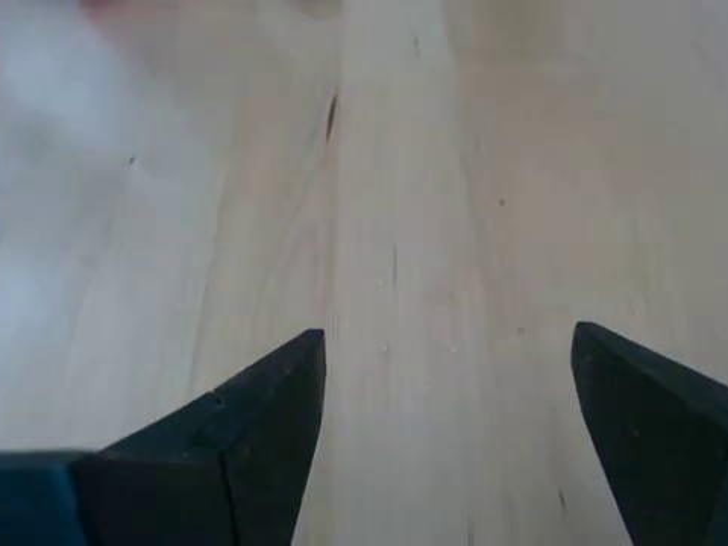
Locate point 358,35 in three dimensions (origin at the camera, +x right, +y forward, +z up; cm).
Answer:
(-0.2, 22.5, 10.9)

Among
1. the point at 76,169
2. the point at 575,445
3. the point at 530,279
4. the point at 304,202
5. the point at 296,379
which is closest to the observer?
the point at 296,379

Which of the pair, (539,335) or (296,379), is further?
(539,335)

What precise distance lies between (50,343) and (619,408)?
179 millimetres

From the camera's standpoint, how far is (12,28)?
0.293m

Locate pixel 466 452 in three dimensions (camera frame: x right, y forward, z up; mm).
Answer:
(27, 129, -48)

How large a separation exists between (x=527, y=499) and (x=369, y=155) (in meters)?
0.128

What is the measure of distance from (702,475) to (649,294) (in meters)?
0.087

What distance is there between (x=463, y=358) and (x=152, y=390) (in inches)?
3.84

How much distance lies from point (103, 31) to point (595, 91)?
25.3 centimetres

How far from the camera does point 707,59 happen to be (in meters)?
0.176

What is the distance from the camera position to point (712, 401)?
0.065 meters

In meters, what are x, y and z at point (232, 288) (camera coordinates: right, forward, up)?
(-0.044, 0.171, -0.005)

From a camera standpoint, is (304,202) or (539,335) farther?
(304,202)

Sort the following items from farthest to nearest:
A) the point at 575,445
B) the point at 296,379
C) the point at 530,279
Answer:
the point at 530,279 > the point at 575,445 > the point at 296,379

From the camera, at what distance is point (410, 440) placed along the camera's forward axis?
0.133 metres

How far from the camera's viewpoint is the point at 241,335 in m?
0.161

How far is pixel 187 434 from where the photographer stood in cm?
6.3

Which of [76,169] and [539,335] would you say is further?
[76,169]

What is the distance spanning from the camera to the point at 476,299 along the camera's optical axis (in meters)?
0.149

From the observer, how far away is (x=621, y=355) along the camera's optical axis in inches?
3.22

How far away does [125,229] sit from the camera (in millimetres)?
195

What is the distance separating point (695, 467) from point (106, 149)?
0.238 meters
